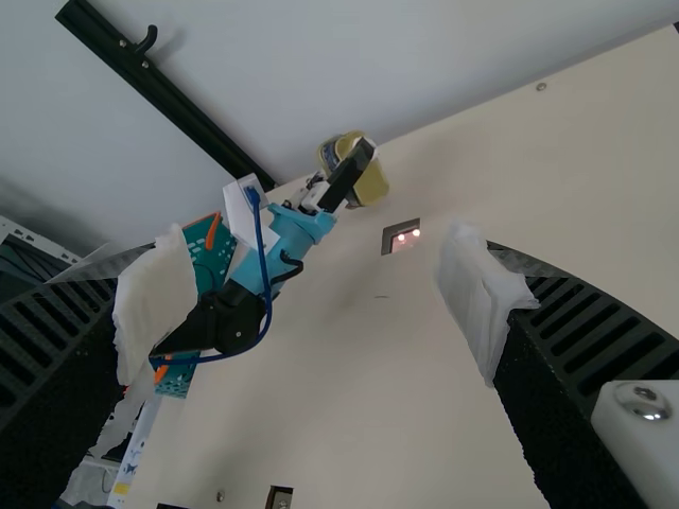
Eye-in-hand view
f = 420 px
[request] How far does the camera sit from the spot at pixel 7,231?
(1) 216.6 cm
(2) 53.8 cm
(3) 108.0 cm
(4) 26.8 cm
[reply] 3
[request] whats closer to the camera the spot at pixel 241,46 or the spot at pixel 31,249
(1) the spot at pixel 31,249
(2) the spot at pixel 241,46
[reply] 2
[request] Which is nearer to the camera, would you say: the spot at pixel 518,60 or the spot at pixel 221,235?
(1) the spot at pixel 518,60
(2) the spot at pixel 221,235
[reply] 1
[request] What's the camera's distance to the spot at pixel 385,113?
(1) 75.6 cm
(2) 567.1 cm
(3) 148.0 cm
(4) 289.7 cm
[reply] 1
